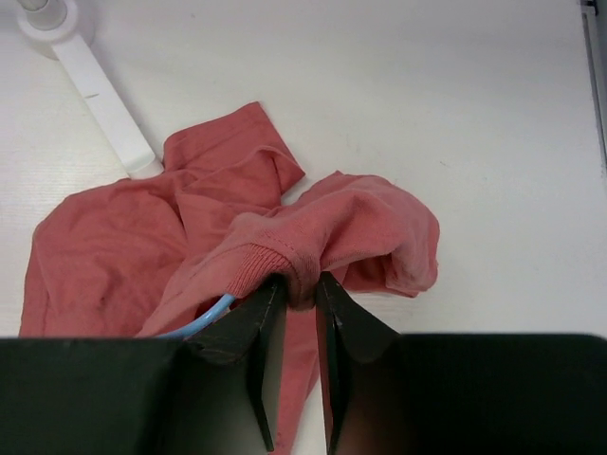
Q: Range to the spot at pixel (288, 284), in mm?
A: Roughly 130 millimetres from the viewpoint.
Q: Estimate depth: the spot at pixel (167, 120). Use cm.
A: The depth is 36.0 centimetres.
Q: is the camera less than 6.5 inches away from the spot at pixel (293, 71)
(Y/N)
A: N
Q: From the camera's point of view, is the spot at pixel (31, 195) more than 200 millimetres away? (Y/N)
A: Y
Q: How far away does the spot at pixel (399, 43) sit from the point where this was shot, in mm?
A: 399 millimetres or so.
